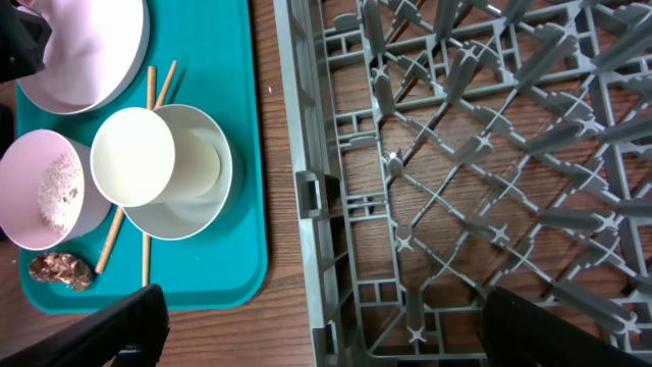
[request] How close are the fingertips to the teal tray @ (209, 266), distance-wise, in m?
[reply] 0.262 m
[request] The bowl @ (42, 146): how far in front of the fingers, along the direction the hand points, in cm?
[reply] 25.4 cm
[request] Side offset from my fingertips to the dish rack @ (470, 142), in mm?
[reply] right: 91 mm
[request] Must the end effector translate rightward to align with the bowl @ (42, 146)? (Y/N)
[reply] N
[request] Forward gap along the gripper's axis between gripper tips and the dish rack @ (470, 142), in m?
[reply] 0.126 m
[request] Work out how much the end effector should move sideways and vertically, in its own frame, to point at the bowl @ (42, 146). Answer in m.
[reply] left: 0.297 m, then down: 0.038 m
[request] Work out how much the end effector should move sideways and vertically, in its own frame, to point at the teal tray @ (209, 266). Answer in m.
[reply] left: 0.114 m, then down: 0.141 m
